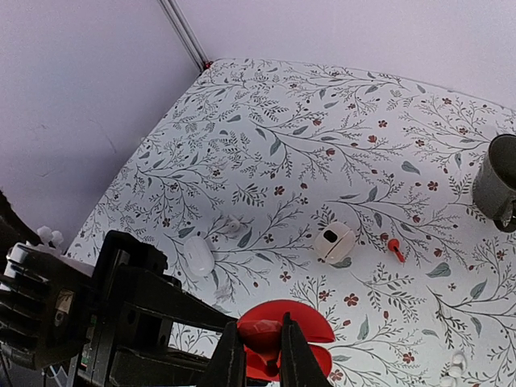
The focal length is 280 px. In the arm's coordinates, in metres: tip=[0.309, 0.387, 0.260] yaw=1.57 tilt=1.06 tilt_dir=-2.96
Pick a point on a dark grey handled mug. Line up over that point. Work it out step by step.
Dark grey handled mug: pixel (495, 181)
Going straight down, the gripper lands at: (262, 332)
Gap right in the picture ≈ 0.236 m
Gap up in the picture ≈ 0.129 m
Picture right, in the arm's axes = (cos(yaw), sin(yaw)) = (cos(1.57), sin(1.57)) = (0.001, 1.000)
Picture up, in the arm's axes = (-sin(yaw), cos(yaw)) = (-1.000, 0.001)
Move = gap right × picture right + gap up × picture up = 0.236 × (0.001, 1.000) + 0.129 × (-1.000, 0.001) = (-0.129, 0.236) m
New position = tip + move = (0.309, 0.387) + (-0.129, 0.236) = (0.180, 0.623) m
Length of the move = √((-0.129)² + 0.236²) = 0.269 m
Lined up to begin with (within 0.02 m)? 0.269 ≥ 0.02, so no
